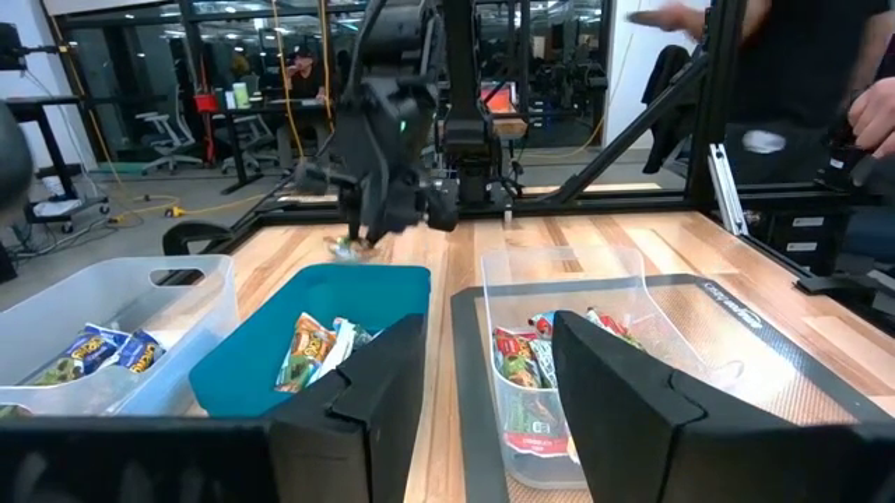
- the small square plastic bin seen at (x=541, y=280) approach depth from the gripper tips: 38.0 cm
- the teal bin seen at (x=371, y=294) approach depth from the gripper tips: 30.1 cm
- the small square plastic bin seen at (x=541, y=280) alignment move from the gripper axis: Right: 9.2 cm; down: 14.7 cm
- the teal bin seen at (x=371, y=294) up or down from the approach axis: Down
